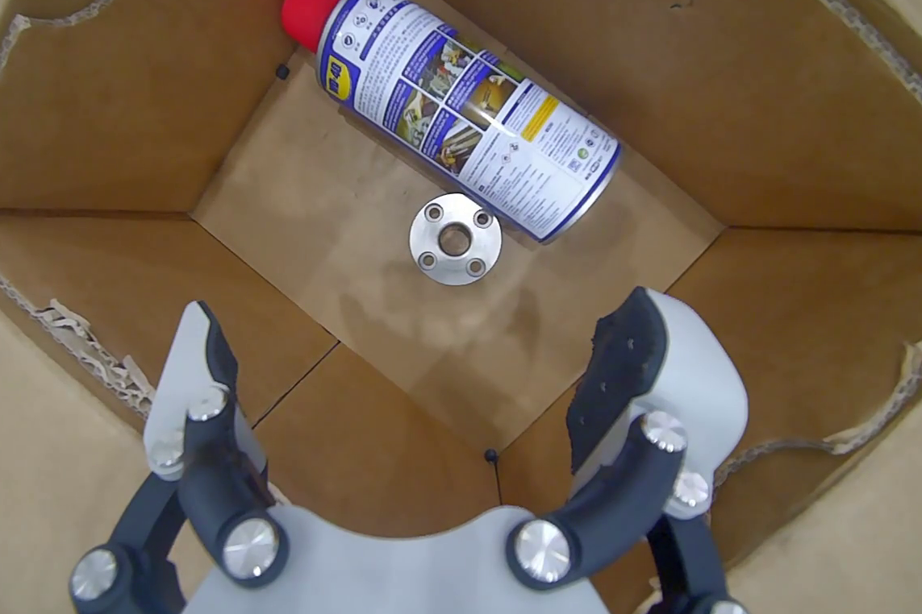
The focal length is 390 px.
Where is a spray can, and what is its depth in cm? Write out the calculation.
Pixel: (452, 106)
Endpoints: (406, 149), (473, 50)
Apparent size = sqrt((473 - 406)**2 + (149 - 50)**2) = 120 px
Real size ~ 5.8 cm
Depth = focal length * real size / apparent size = 390 * 5.8 / 120 = 18.9 cm
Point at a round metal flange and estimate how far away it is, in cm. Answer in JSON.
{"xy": [452, 241], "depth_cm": 26.1}
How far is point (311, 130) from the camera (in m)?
0.26
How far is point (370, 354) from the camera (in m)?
0.28
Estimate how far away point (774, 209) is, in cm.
18.2
